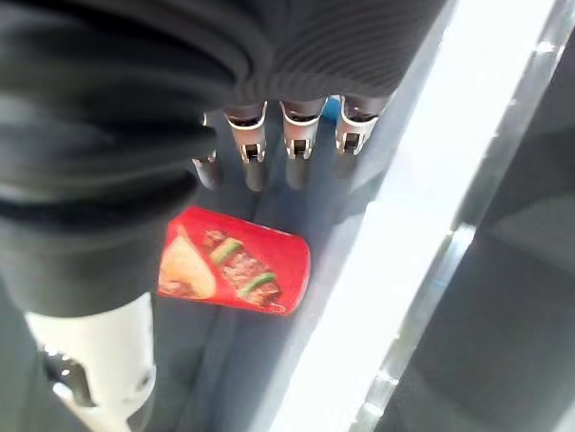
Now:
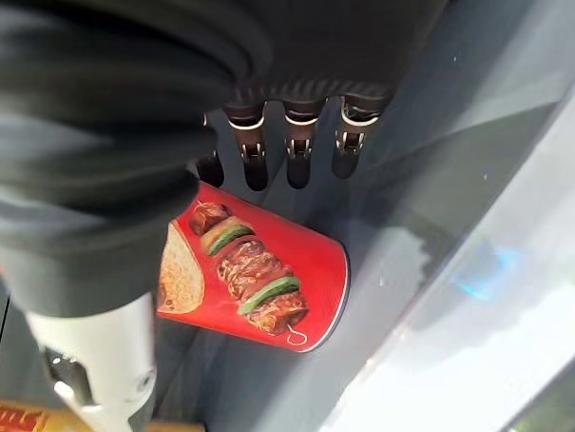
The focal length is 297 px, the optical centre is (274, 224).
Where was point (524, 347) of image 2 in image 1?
[374, 333]
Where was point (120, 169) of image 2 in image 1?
on the gripper
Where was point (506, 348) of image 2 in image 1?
[367, 335]
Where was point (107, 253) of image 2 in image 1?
on the gripper
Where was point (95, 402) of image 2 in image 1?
on the gripper
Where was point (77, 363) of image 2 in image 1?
on the gripper
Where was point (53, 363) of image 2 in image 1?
on the gripper
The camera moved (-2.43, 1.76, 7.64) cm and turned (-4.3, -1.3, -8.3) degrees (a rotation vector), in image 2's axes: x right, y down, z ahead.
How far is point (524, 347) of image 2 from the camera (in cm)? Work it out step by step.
Same point in image 1: (374, 333)
Lens distortion: small
With the camera's turn undone = (374, 333) rotated by (4.3, 1.3, 8.3) degrees = (364, 322)
Disparity in x = 364 − 524 = -160 px
Pixels from centre = 364 − 274 = 90 px
Depth = (focal length × move right − pixels from centre × move ahead) ÷ disparity = (297 × (-2.43) − 90 × 7.64) ÷ (-160) = (-721.71 − 687.6) ÷ (-160) = -1409.31 ÷ (-160) = 8.8 cm
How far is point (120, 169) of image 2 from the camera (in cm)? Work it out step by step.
Same point in image 1: it moves with the camera, so can't triangulate
Depth by eye ≈ 4.6 cm
